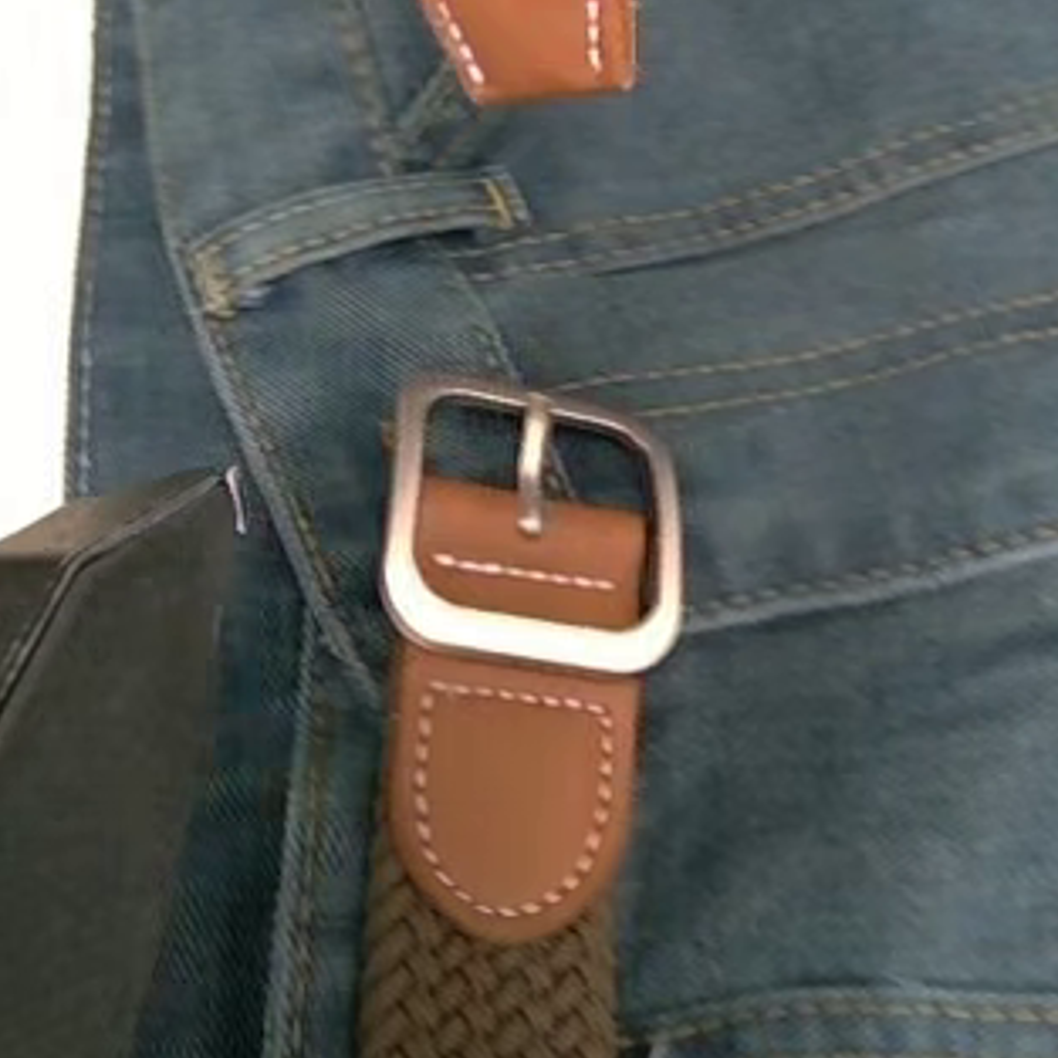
Q1. From this view, does the unfastened buckle appear wider than 1.7 centimeters?
A1. Yep.

Q2. the spot where the belt @ (539, 606) is: what camera-relative move (left/right, up/down, forward/back) gets the unfastened buckle @ (441, 623) there? Roughly is fine.
A2. Right by 1 centimeter, up by 0 centimeters and forward by 0 centimeters.

